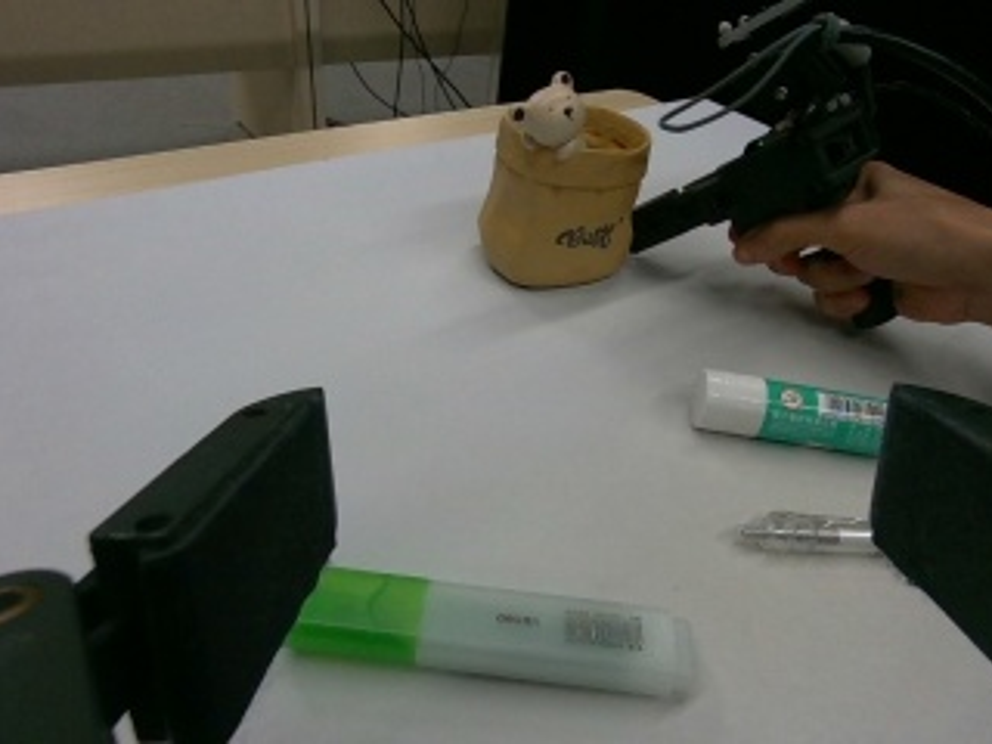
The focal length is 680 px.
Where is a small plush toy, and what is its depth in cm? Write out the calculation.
Location: (553, 110)
Edges: (536, 94), (575, 143)
Size in pixels = sqrt((575 - 536)^2 + (143 - 94)^2) = 63 px
Real size: about 2.8 cm
Distance = focal length * real size / size in pixels = 680 * 2.8 / 63 = 30.2 cm
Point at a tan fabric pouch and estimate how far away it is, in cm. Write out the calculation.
Location: (562, 199)
Edges: (542, 285), (582, 100)
Size in pixels = sqrt((582 - 542)^2 + (285 - 100)^2) = 189 px
Real size: about 9.3 cm
Distance = focal length * real size / size in pixels = 680 * 9.3 / 189 = 33.5 cm
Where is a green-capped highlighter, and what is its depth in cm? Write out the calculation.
Location: (500, 633)
Edges: (489, 676), (500, 590)
Size in pixels = sqrt((500 - 489)^2 + (676 - 590)^2) = 87 px
Real size: about 2.4 cm
Distance = focal length * real size / size in pixels = 680 * 2.4 / 87 = 18.8 cm
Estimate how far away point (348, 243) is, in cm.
37.0
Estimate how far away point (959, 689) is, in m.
0.216
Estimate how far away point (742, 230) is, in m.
0.340
